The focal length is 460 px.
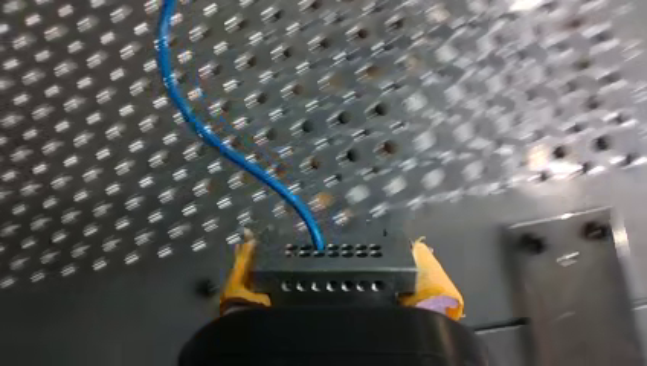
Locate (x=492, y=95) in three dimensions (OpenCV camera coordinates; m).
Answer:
(0.081, -0.049, 0.225)

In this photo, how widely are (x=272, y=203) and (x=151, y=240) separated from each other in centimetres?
7.1

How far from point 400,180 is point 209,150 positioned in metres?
0.102

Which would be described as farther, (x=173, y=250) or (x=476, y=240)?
(x=173, y=250)

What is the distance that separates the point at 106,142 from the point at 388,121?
0.153 metres

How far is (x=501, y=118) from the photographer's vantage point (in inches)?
8.88

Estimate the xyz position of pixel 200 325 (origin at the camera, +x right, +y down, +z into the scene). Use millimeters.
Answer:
(-69, 71, 254)

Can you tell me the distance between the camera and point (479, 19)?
22.4 cm

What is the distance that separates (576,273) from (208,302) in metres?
0.188

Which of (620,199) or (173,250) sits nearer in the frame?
(620,199)

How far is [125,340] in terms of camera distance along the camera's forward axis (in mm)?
260

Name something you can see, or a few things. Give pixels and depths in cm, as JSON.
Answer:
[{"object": "connector", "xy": [336, 258], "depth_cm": 11.2}]

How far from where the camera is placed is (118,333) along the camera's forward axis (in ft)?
0.855

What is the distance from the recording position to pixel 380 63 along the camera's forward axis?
0.231 m

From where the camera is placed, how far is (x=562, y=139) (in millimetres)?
223

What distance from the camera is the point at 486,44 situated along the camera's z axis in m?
0.224

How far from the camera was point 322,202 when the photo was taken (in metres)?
0.240
